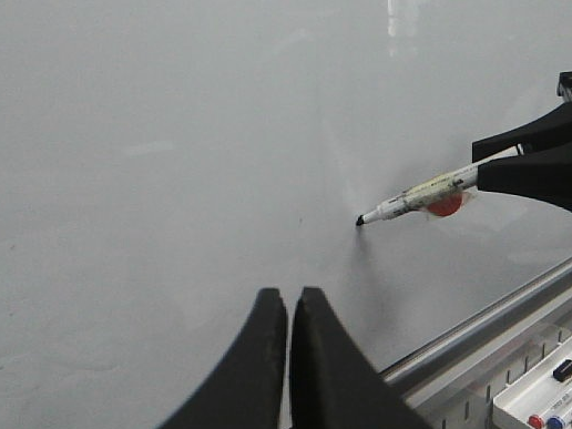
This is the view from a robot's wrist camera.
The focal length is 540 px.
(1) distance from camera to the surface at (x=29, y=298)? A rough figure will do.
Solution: The camera sees the surface at (x=29, y=298) at a depth of 0.29 m.
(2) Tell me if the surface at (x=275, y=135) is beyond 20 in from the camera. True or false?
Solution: False
